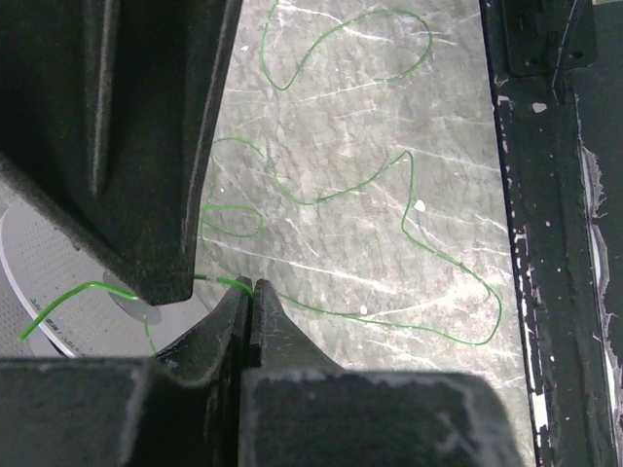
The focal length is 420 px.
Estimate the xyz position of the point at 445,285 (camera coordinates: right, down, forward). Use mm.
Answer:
(119, 47, 389)

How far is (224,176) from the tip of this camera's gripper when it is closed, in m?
0.263

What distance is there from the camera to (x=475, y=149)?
0.386 metres

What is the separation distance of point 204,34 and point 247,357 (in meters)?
0.065

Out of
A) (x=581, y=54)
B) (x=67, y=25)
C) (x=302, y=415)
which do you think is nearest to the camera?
(x=302, y=415)

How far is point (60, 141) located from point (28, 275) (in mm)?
176

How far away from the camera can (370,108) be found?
0.388 meters

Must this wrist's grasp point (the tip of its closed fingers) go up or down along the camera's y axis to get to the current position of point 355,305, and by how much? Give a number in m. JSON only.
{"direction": "down", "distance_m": 0.047}

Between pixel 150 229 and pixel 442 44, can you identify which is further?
pixel 442 44

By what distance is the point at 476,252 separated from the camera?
38.8cm

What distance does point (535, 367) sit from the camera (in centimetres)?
38.7

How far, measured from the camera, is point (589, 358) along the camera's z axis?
15.14 inches

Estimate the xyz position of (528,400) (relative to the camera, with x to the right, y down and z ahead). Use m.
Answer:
(0.192, 0.149, 0.389)

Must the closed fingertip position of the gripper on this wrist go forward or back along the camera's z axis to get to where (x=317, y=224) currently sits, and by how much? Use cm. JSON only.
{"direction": "forward", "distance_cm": 24.3}

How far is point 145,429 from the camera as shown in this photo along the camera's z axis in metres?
0.033

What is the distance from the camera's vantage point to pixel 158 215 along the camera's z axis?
0.308 ft

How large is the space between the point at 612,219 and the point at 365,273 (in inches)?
8.37

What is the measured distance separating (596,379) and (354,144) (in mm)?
294

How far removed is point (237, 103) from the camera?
391 millimetres

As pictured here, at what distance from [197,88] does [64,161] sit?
31 millimetres

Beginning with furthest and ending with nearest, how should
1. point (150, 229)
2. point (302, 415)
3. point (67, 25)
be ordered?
point (150, 229) → point (67, 25) → point (302, 415)

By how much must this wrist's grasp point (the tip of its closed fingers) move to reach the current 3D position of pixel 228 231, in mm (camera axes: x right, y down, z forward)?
(-59, -21, 246)

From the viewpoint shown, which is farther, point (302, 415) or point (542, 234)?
point (542, 234)

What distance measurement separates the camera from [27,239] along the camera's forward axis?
0.771ft

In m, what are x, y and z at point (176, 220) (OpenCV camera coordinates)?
(-0.032, -0.003, 0.097)

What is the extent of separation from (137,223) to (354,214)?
1.014ft
